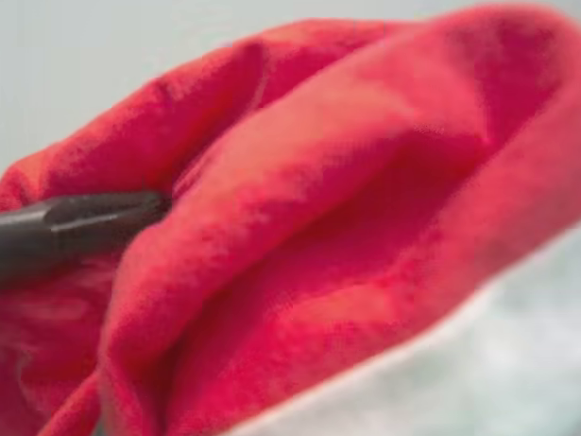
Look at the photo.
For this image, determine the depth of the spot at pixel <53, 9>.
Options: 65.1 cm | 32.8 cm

65.1 cm

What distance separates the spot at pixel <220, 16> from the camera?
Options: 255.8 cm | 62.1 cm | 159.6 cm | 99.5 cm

62.1 cm

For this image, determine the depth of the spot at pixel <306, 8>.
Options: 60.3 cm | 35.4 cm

60.3 cm

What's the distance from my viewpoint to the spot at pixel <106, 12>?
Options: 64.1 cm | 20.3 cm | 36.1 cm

64.1 cm

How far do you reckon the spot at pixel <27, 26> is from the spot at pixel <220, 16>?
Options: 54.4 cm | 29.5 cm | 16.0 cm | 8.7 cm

29.5 cm

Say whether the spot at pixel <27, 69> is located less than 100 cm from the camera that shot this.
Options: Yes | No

Yes

